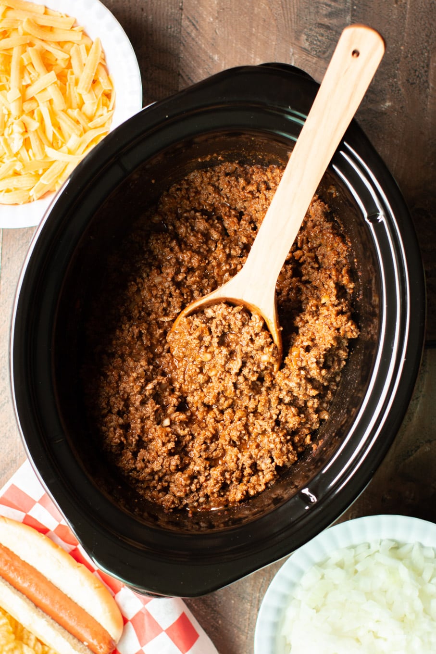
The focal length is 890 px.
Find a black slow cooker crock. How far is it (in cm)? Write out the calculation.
Location: (69, 295)
Edges: (159, 594), (261, 68)
Size in pixels = √((261 − 159)² + (594 − 68)²) = 536 px
Physical size ≈ 33.4 cm
Distance from the camera = focal length × physical size ÷ size in pixels = 890 × 33.4 ÷ 536 = 55.5 cm
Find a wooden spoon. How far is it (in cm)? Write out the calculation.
Location: (303, 176)
Edges: (242, 305), (368, 27)
Size in pixels = √((368 − 242)² + (305 − 27)²) = 305 px
Physical size ≈ 18.7 cm
Distance from the camera = focal length × physical size ÷ size in pixels = 890 × 18.7 ÷ 305 = 54.6 cm
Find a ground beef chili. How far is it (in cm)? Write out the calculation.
Location: (217, 351)
Edges: (175, 508), (259, 165)
Size in pixels = √((259 − 175)² + (508 − 165)²) = 353 px
Physical size ≈ 24.1 cm
Distance from the camera = focal length × physical size ÷ size in pixels = 890 × 24.1 ÷ 353 = 60.8 cm
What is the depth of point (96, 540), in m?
0.542
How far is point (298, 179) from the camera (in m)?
0.551
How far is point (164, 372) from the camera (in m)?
0.615
